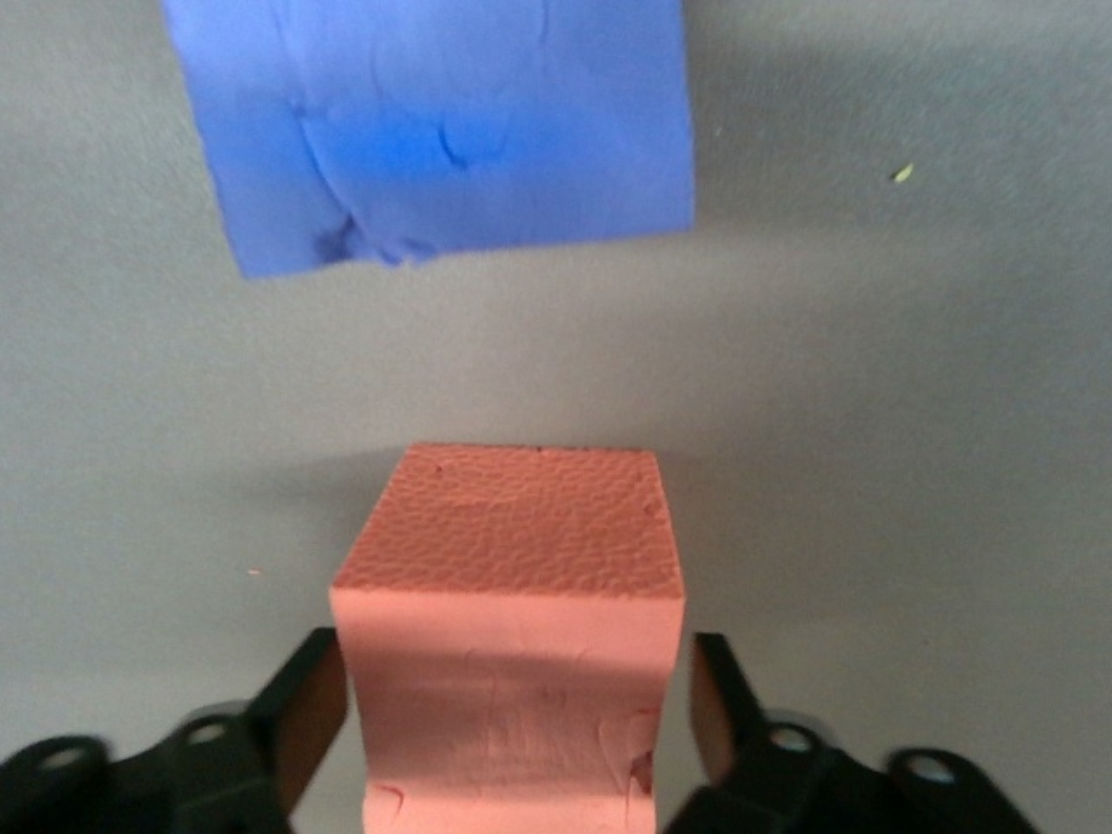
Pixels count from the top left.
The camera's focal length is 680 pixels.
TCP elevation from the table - 23 mm
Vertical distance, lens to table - 149 mm
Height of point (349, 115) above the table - 61 mm
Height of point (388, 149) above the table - 61 mm
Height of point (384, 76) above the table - 61 mm
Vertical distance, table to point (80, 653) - 0 mm
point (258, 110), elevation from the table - 61 mm
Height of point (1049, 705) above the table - 0 mm
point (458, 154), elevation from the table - 61 mm
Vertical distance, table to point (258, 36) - 61 mm
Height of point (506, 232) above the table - 61 mm
